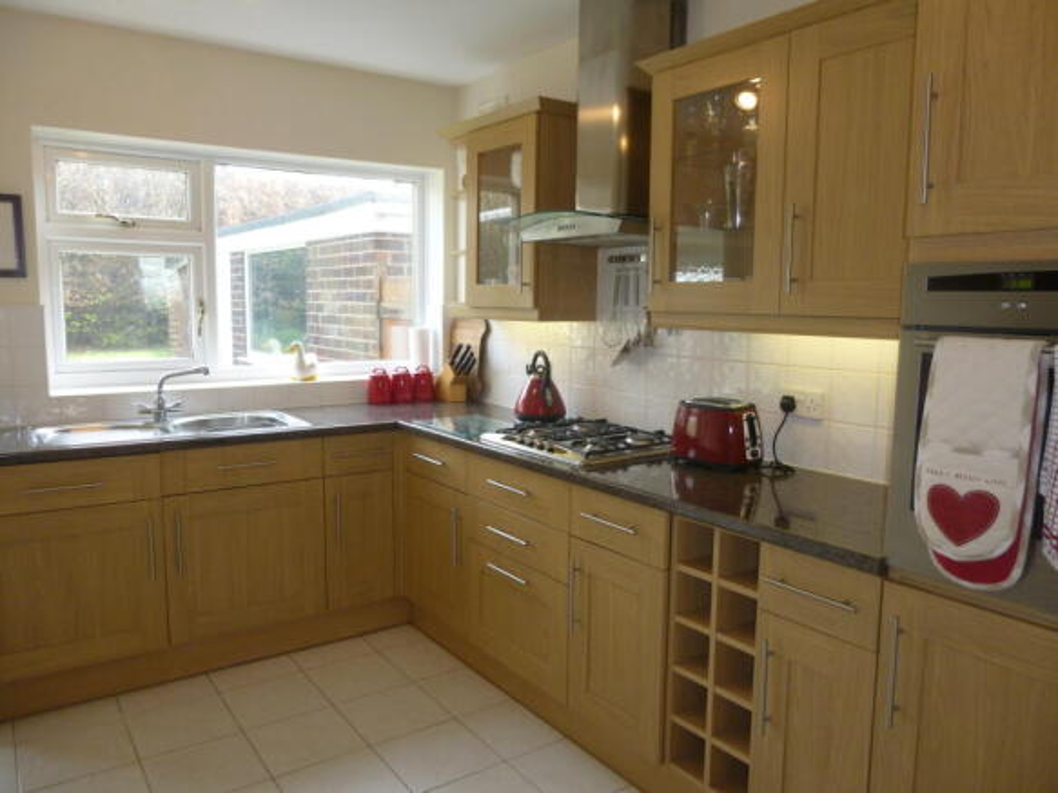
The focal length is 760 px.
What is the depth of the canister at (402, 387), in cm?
381.1
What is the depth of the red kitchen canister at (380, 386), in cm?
370.4
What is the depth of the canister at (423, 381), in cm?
384.5
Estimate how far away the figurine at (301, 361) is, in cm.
361.6
